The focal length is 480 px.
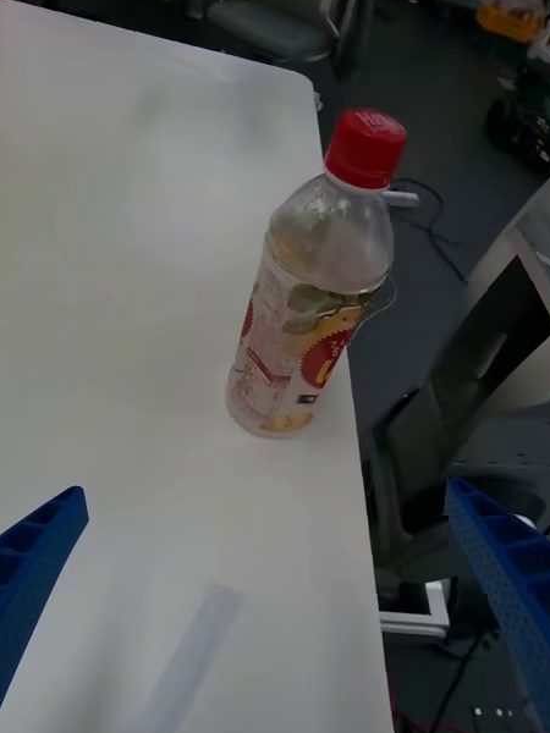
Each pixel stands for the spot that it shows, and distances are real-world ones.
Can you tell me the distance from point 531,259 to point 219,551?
12.14 inches

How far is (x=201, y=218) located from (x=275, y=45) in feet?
6.646

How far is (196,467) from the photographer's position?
1.057 ft

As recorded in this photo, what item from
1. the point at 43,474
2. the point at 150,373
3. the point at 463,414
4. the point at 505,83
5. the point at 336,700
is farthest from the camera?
the point at 505,83

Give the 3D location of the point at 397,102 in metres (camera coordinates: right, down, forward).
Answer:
(0.802, -1.730, 3.109)

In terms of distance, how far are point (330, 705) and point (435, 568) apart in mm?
282

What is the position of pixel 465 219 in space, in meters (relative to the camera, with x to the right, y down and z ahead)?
(0.927, -0.719, 2.335)

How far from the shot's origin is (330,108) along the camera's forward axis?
2.848 meters

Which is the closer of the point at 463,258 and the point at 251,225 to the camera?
the point at 251,225

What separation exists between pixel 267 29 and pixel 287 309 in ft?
7.850

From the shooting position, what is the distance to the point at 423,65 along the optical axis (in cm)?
369.4

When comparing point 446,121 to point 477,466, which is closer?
point 477,466

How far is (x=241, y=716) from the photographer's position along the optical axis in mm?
245

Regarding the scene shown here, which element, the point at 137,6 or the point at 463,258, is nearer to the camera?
the point at 463,258

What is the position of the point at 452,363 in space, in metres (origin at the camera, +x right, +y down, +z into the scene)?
(0.174, -0.003, 0.471)

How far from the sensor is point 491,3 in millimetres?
4128

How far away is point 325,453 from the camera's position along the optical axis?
35.2 cm

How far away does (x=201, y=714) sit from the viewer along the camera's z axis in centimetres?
24.3

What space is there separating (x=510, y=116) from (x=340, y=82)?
1248 millimetres

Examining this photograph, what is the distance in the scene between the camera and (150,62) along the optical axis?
699 mm

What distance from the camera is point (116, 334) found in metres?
0.375

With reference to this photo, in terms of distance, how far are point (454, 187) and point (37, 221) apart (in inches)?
99.00

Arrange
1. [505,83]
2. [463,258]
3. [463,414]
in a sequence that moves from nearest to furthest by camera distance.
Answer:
[463,414] < [463,258] < [505,83]
